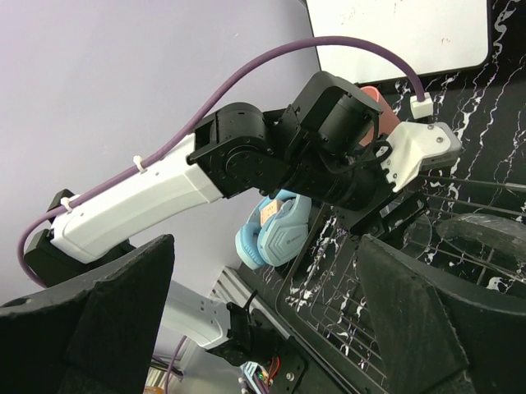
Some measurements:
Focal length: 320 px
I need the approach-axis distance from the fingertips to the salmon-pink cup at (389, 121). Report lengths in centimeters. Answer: 35.1 centimeters
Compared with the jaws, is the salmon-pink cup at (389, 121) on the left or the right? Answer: right
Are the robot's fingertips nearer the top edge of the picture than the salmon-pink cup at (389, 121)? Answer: no
